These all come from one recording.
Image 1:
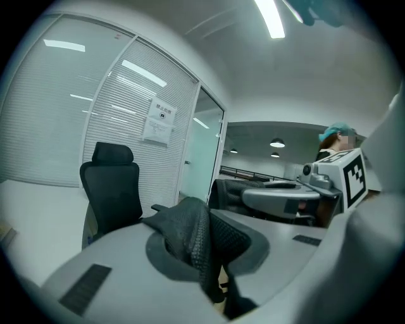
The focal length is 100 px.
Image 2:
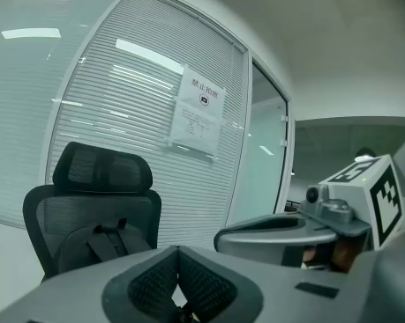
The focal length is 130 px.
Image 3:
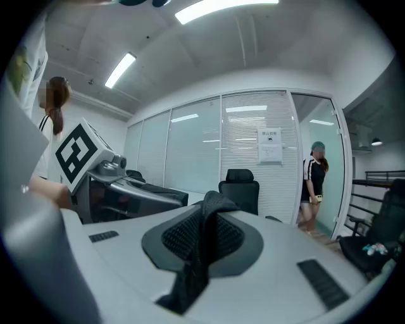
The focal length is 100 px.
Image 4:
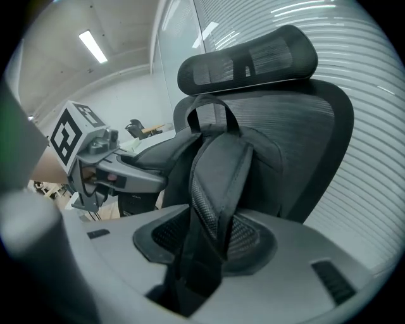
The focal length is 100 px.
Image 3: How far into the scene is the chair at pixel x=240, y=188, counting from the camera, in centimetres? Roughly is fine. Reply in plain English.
The camera sees the chair at pixel x=240, y=188 at a depth of 109 cm.

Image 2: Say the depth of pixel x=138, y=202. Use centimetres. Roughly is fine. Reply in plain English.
Pixel x=138, y=202 has a depth from the camera of 49 cm.

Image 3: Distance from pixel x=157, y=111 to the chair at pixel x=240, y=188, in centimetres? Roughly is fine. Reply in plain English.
The actual distance between the chair at pixel x=240, y=188 and pixel x=157, y=111 is close to 249 cm.

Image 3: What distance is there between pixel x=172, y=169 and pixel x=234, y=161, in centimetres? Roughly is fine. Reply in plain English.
The direct distance between pixel x=172, y=169 and pixel x=234, y=161 works out to 112 cm.

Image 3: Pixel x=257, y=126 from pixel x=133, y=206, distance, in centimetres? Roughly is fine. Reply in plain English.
The straight-line distance between pixel x=257, y=126 and pixel x=133, y=206 is 145 cm.

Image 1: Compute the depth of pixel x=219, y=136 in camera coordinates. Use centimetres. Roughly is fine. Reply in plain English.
Measured from the camera, pixel x=219, y=136 is 195 cm away.

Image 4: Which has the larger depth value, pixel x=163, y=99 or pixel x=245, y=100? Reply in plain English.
Seen from the camera, of pixel x=163, y=99 and pixel x=245, y=100 the further one is pixel x=163, y=99.

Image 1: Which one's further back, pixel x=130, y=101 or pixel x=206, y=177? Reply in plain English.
Between pixel x=130, y=101 and pixel x=206, y=177, the object deeper in the scene is pixel x=206, y=177.

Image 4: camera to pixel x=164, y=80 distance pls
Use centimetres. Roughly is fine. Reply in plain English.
Seen from the camera, pixel x=164, y=80 lies at a depth of 111 cm.

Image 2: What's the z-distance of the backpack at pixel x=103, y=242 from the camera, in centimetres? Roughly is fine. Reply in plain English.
The distance between the lens and the backpack at pixel x=103, y=242 is 24 cm.

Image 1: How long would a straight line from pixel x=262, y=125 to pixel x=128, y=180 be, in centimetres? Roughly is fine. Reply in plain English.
In the real scene, pixel x=262, y=125 and pixel x=128, y=180 are separated by 226 cm, point to point.

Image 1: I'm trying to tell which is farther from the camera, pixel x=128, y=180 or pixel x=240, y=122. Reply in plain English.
Of the pair pixel x=128, y=180 and pixel x=240, y=122, the one farther out is pixel x=240, y=122.

